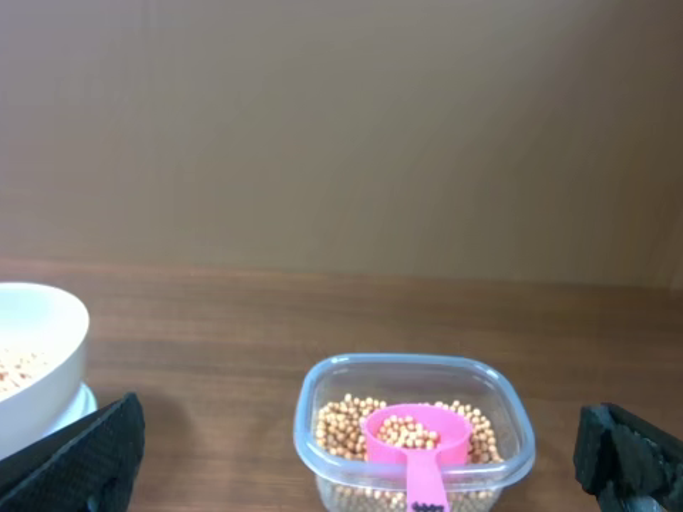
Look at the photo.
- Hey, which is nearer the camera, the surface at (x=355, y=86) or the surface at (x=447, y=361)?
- the surface at (x=447, y=361)
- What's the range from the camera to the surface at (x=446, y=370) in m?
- approximately 0.369 metres
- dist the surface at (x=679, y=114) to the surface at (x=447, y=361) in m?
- approximately 0.484 metres
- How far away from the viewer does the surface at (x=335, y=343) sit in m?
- approximately 0.509 metres
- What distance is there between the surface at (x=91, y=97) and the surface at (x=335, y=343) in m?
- approximately 0.418 metres
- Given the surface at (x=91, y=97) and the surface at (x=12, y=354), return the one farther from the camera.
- the surface at (x=91, y=97)
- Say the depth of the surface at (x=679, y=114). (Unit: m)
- approximately 0.566 metres
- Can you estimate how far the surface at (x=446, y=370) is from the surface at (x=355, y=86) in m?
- approximately 0.363 metres
